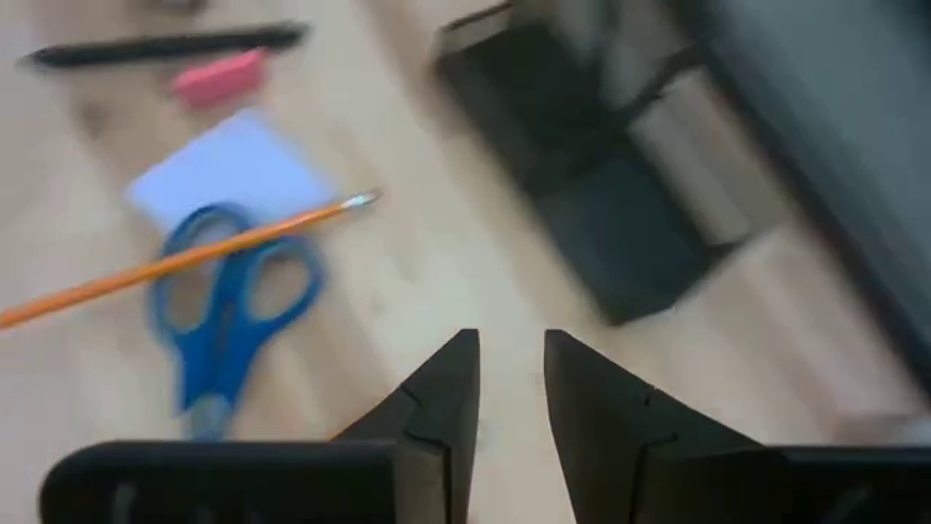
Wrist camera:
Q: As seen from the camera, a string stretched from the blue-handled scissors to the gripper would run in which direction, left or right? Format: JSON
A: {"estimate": "right"}
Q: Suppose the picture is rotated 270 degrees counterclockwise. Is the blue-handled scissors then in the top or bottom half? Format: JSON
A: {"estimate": "top"}
